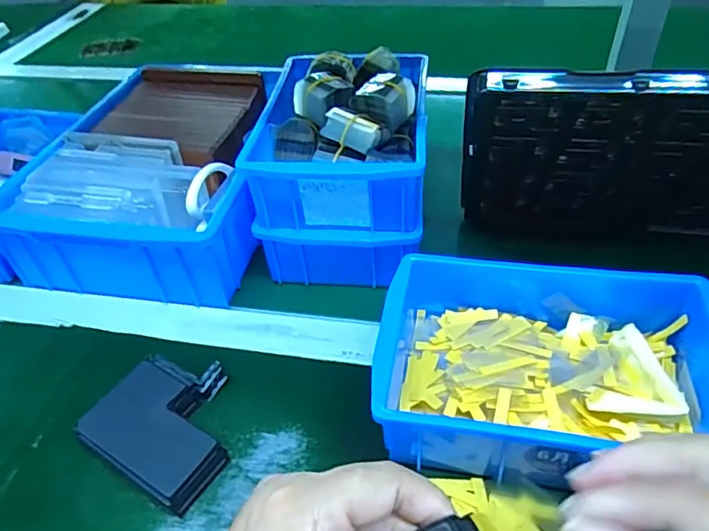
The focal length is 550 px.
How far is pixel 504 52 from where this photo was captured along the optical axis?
1.020 metres

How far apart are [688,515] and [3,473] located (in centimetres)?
37.7

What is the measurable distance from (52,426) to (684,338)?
0.426 metres

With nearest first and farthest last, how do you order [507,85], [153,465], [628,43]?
[507,85]
[153,465]
[628,43]

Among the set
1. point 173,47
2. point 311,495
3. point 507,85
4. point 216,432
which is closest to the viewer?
point 311,495

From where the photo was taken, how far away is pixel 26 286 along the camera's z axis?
0.482 m

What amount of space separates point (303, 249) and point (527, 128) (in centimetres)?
19.3

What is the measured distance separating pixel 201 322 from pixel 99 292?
0.103 metres

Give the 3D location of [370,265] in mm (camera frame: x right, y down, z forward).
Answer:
(13, 0, 440)

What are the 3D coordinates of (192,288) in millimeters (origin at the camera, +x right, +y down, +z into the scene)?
(-129, 18, 437)

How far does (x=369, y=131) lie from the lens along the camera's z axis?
40.0 centimetres

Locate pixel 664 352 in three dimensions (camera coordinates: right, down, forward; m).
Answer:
(0.209, 0.058, 0.370)

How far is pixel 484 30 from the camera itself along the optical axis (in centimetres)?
101.1

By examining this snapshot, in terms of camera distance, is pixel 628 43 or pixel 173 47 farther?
pixel 173 47

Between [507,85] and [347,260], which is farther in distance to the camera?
[347,260]

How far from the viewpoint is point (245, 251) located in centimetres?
47.7

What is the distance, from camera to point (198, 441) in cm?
33.6

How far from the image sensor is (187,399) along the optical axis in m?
0.370

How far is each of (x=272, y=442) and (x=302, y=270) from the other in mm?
146

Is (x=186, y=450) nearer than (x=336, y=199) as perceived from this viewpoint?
Yes

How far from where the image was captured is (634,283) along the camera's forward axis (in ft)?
1.216

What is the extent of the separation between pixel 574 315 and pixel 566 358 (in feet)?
0.106

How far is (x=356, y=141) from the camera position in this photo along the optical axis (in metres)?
0.404
